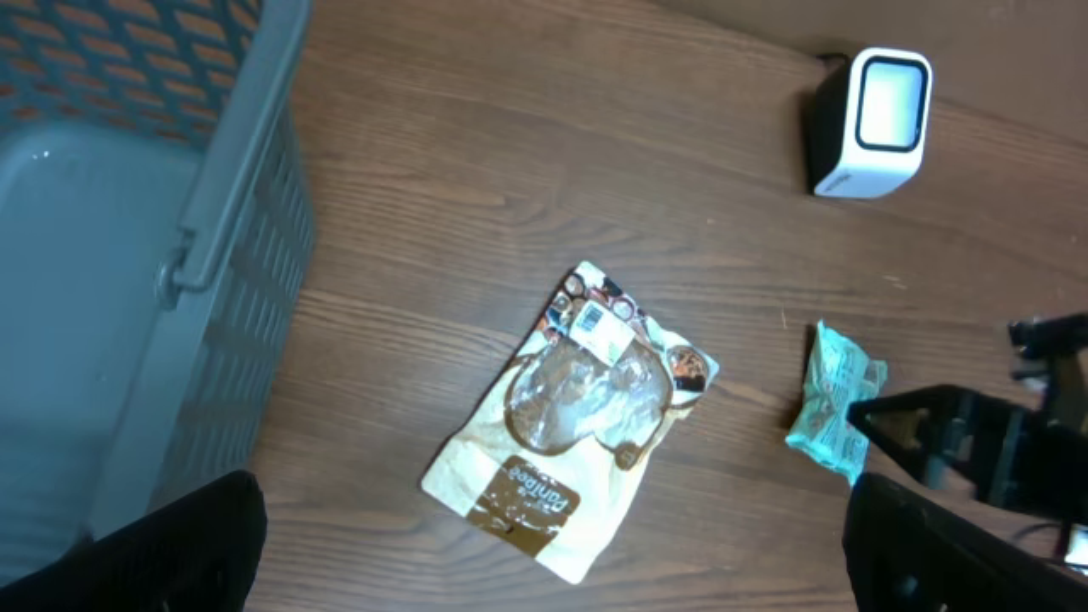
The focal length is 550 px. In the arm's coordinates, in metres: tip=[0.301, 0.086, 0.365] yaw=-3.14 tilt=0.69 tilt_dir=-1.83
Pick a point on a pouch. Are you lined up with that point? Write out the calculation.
Pouch: at (570, 408)
Where the gripper would land if lowered straight down: (449, 441)
Error right in the picture ~ 0.096 m
Error up in the picture ~ 0.028 m
Picture right, in the arm's axes = (cos(yaw), sin(yaw)) = (cos(-3.14), sin(-3.14)) = (-1.000, -0.002)
Picture up, in the arm's axes = (-sin(yaw), cos(yaw)) = (0.002, -1.000)
Move = error right * picture right + error up * picture up = 0.096 * (-1.000, -0.002) + 0.028 * (0.002, -1.000) = (-0.096, -0.028) m
New position = tip + move = (0.301, 0.086) + (-0.096, -0.028) = (0.205, 0.058) m
Distance to move = sqrt((-0.096)**2 + (-0.028)**2) = 0.100 m
Lined up (within 0.02 m)? 0.100 >= 0.02, so no
